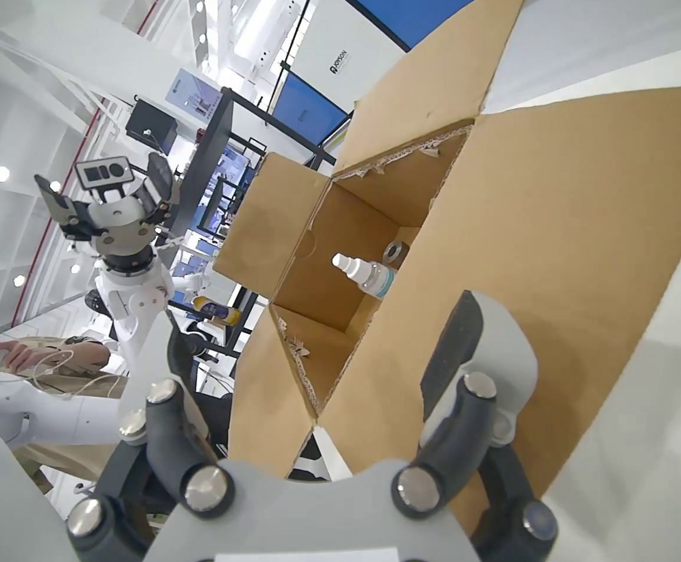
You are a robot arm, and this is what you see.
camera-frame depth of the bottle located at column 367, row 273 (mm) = 333
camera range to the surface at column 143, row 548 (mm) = 57
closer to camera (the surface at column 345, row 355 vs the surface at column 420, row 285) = surface at column 420, row 285
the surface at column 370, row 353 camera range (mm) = 194
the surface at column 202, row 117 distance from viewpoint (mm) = 3548
